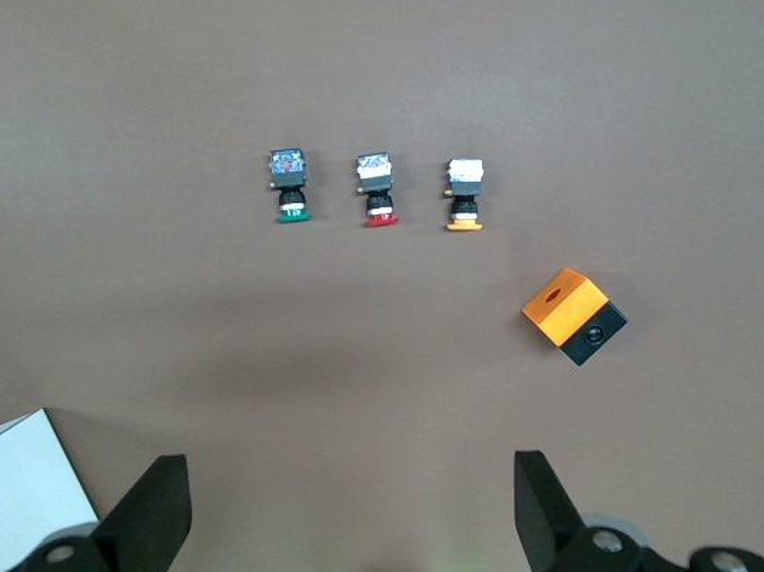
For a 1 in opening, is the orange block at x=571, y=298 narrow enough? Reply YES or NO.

NO

